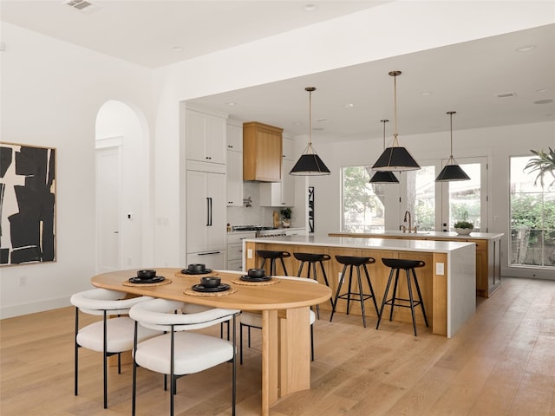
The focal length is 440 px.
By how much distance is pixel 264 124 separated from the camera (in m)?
7.84

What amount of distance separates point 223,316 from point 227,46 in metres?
3.99

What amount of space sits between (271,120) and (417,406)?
18.5ft

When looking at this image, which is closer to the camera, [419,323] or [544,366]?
[544,366]

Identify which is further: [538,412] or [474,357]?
[474,357]

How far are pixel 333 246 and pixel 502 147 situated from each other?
5016 millimetres

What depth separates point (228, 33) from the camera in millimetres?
5055

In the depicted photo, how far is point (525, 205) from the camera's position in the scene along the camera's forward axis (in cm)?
820

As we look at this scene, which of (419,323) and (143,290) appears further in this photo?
(419,323)

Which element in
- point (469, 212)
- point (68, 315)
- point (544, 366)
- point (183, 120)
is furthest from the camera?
point (469, 212)

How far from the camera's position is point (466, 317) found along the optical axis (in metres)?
4.89

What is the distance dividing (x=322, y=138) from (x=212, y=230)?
392 cm

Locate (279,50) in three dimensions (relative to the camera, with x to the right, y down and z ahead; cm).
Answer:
(3, -184, 512)

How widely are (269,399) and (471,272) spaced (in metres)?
3.25

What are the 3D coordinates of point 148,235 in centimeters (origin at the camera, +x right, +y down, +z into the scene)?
(-190, 40, 645)

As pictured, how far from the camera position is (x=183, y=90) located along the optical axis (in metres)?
6.12

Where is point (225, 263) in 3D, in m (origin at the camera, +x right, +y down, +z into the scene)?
(-0.82, 0.88, 6.97)

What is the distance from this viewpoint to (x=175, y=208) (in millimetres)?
6223

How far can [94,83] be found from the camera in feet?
18.9

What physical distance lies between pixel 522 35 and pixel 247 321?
3405mm

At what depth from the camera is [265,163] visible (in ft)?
26.0

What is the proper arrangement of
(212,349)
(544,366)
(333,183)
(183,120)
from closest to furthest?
1. (212,349)
2. (544,366)
3. (183,120)
4. (333,183)

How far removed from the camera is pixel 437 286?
4453mm
